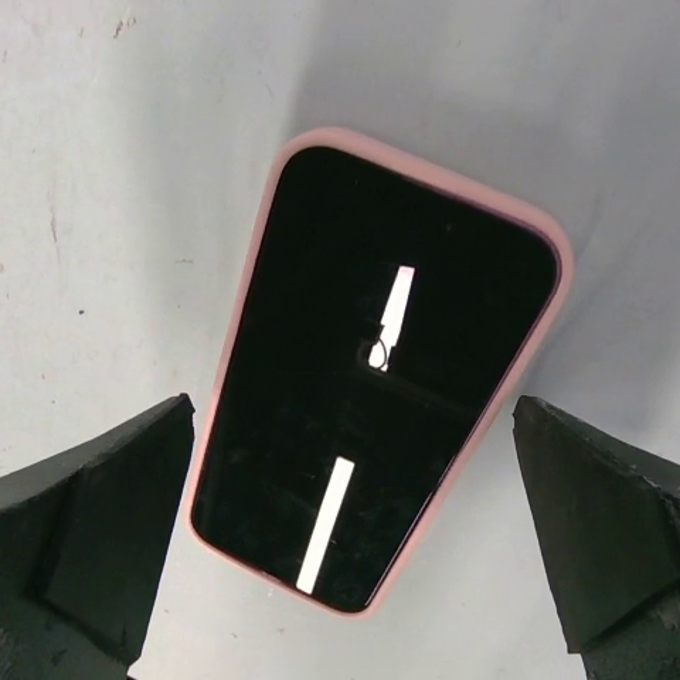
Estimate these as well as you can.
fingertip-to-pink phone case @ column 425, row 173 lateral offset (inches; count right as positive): 0.7
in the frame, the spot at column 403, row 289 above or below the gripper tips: above
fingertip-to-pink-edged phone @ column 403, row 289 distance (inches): 1.4
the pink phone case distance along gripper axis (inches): 1.2
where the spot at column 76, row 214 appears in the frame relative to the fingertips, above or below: above
